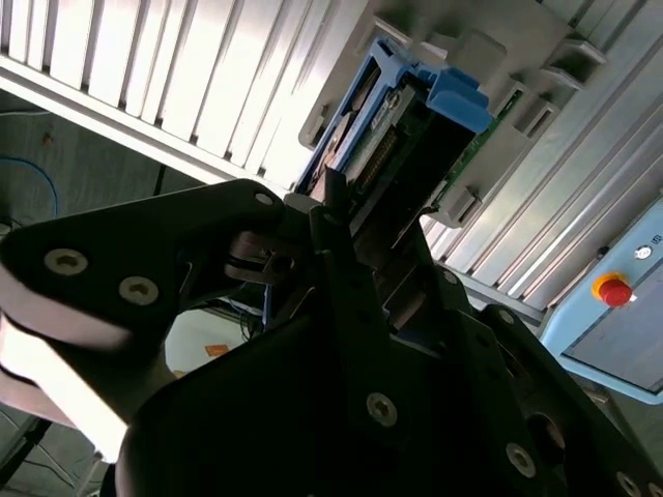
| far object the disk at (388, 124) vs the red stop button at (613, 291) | the red stop button |
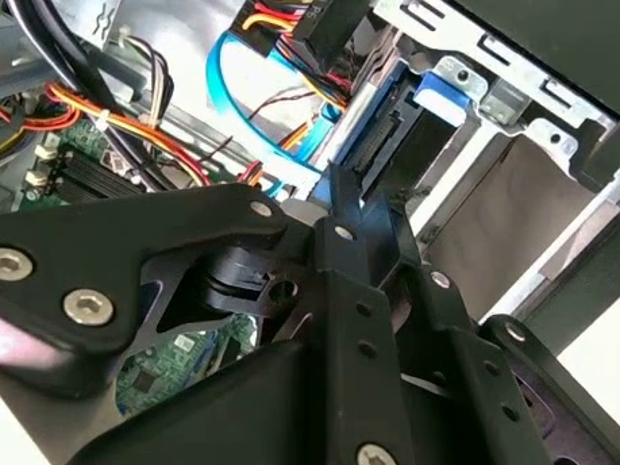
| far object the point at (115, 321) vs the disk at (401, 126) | the disk at (401, 126) |
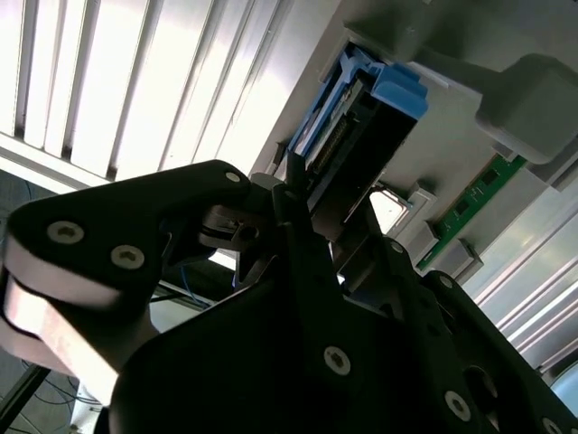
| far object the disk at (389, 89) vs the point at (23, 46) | the point at (23, 46) |
